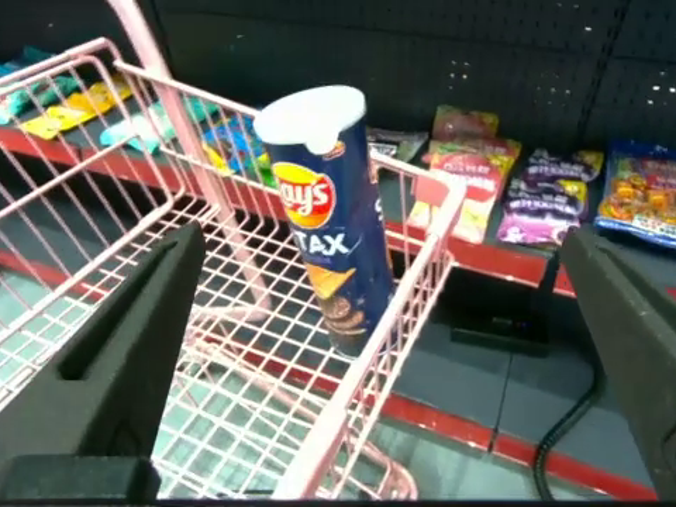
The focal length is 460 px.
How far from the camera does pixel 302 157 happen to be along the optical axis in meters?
0.264

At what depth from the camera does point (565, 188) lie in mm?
677

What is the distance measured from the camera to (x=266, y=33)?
2.864 feet

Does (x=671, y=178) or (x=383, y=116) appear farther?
(x=383, y=116)

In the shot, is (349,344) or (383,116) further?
(383,116)

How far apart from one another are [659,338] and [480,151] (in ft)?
2.290

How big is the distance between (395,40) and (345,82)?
12.6 centimetres

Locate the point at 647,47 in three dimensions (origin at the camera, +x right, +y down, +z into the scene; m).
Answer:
(0.449, -0.299, 0.644)

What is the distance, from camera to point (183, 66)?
0.998 meters

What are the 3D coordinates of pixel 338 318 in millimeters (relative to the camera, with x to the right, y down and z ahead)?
(2, 50, 346)

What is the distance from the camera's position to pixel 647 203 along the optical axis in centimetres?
61.4

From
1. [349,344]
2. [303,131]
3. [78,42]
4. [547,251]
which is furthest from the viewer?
[78,42]

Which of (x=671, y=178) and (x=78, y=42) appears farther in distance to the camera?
(x=78, y=42)

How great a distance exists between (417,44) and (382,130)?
17.5cm

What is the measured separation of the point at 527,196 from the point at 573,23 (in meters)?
0.264

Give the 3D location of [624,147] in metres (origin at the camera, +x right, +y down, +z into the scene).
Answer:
(0.462, -0.171, 0.713)

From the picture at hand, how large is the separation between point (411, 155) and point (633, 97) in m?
0.351

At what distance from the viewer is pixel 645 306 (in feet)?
0.295

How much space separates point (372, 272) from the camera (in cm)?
32.7

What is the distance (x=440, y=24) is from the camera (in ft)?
2.426

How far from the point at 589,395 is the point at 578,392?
2.2 centimetres

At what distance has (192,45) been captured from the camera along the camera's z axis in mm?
958

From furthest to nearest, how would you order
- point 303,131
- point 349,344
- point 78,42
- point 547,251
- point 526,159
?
point 78,42, point 526,159, point 547,251, point 349,344, point 303,131
